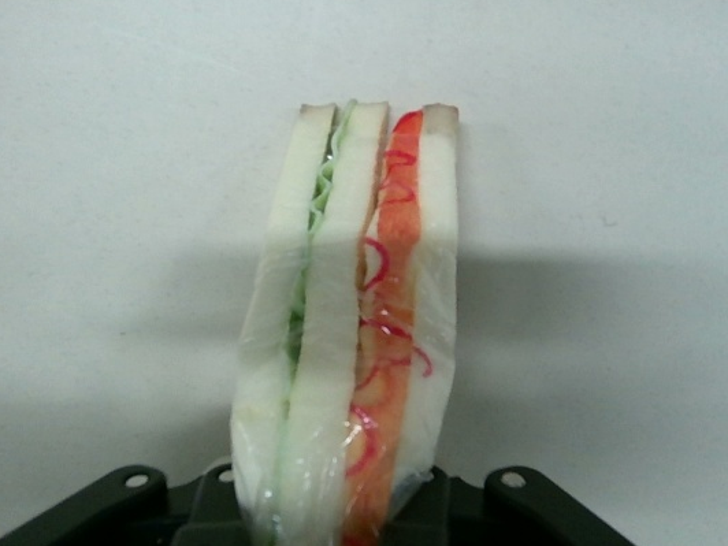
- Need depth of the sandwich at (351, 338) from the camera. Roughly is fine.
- About 115 millimeters.
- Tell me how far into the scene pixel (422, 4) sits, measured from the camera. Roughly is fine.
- About 167 millimeters.
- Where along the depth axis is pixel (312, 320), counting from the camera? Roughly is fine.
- About 118 millimeters.
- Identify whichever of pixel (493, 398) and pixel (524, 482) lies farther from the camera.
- Pixel (493, 398).
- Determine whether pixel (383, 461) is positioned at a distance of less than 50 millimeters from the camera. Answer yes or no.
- No.
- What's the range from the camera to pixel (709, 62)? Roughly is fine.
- About 174 millimeters.
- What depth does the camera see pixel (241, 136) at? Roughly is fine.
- About 171 millimeters.
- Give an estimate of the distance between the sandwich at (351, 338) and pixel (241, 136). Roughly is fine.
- About 89 millimeters.
